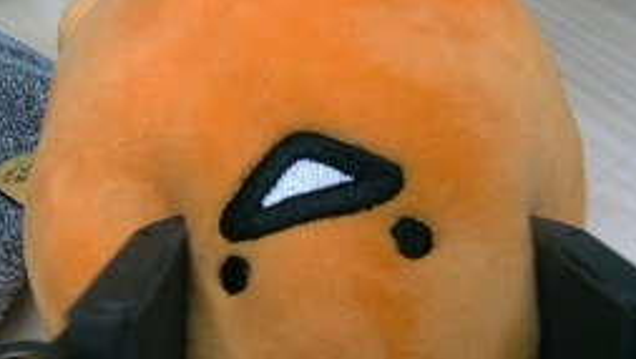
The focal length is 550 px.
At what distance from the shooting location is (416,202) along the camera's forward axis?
78 millimetres

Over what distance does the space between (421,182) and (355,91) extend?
0.016 meters

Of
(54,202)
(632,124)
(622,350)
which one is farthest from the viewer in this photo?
(632,124)

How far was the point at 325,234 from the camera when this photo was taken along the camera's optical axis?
0.077 m

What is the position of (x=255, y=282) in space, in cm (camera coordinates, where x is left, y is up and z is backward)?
(0.9, -1.5, -7.6)

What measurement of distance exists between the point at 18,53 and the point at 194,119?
0.544 feet

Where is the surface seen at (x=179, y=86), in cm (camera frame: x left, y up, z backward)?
(2.4, 1.6, -9.4)

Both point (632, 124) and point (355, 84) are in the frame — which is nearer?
point (355, 84)

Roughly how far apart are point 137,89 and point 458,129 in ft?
0.180

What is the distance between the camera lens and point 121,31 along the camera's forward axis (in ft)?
0.299

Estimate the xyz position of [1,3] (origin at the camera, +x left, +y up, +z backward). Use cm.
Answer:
(14.7, 8.1, -25.5)

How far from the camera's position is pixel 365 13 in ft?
0.303

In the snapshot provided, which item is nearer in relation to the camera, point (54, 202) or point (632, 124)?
point (54, 202)

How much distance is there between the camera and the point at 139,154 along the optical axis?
85 millimetres

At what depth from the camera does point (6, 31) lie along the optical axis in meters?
0.245

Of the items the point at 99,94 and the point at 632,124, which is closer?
the point at 99,94

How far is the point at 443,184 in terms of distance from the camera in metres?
0.078

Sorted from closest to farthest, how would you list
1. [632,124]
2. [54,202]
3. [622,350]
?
[622,350], [54,202], [632,124]

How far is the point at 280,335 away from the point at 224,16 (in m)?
0.055

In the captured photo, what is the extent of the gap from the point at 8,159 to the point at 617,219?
20.0cm

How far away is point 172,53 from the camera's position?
96 mm

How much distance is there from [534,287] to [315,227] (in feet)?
0.114

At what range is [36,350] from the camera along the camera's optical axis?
0.060 metres
